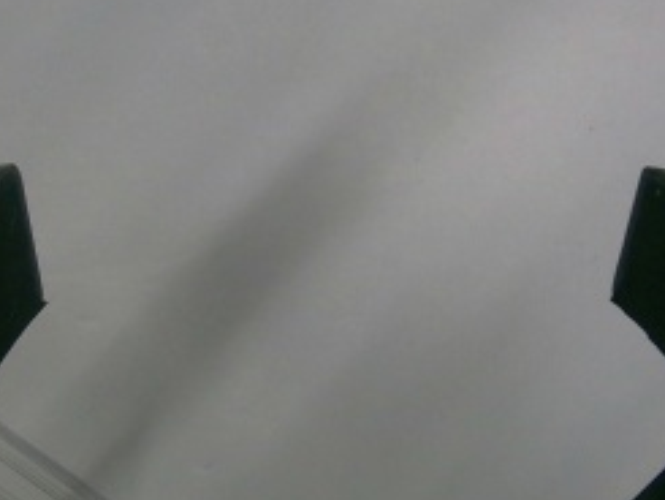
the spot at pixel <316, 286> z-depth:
17.1 centimeters
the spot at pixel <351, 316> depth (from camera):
17.4 centimeters
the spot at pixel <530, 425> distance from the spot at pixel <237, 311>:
9.9 centimeters
